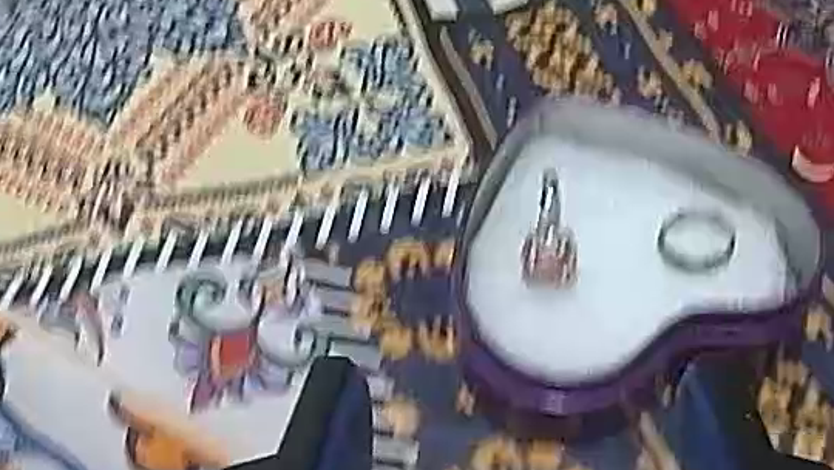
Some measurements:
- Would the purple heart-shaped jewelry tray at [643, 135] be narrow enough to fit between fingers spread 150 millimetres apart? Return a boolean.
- true
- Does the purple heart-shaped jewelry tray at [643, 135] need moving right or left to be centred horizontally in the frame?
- left
